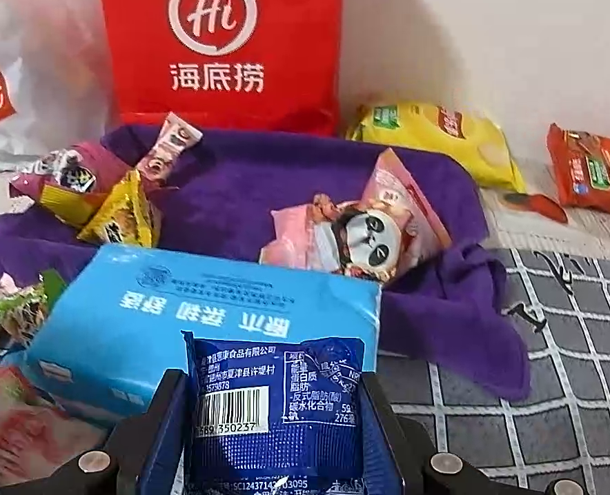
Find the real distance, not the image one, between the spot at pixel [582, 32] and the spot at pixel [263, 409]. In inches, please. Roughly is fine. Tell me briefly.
Close to 21 inches.
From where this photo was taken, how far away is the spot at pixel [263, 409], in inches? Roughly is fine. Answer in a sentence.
The camera is 4 inches from the spot at pixel [263, 409].
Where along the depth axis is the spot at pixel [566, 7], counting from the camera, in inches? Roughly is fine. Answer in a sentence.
I'd estimate 14 inches.
